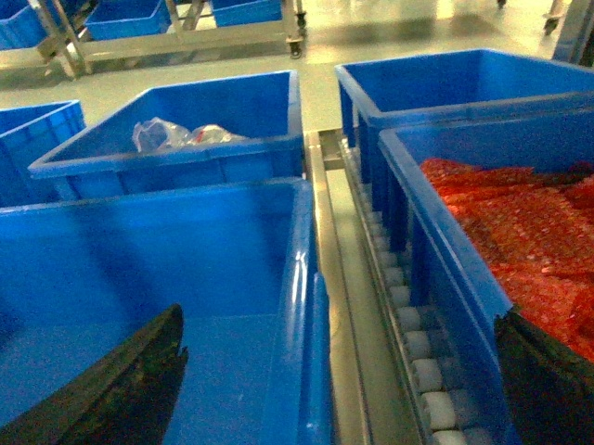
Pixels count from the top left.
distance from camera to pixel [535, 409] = 81 millimeters
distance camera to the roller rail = 376 millimeters
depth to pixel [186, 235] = 359 millimeters
